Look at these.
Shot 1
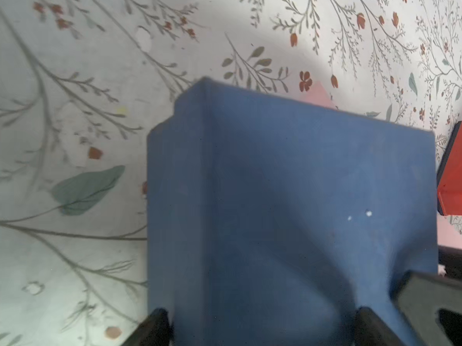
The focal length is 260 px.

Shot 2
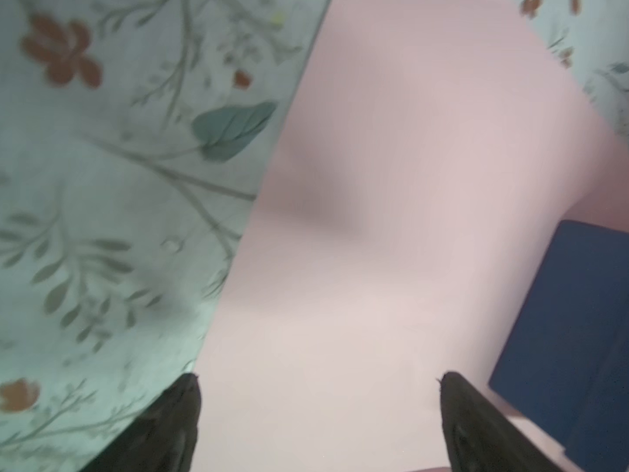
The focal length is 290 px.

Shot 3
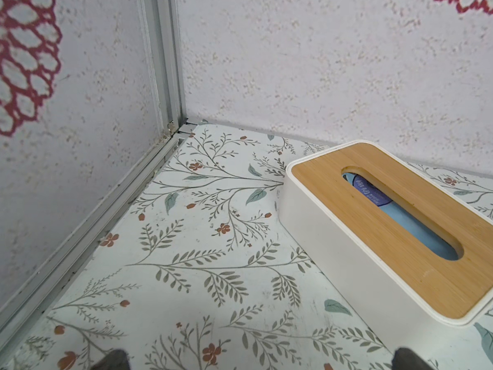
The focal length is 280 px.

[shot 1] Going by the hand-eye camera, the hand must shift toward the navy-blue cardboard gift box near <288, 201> up.
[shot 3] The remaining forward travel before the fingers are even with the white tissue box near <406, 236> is 11 cm.
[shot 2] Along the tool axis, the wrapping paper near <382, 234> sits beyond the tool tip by 6 cm.
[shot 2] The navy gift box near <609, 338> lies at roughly 17 cm from the camera.
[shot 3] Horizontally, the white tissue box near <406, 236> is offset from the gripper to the right.
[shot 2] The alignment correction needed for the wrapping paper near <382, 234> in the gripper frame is 3 cm to the right and 2 cm up.
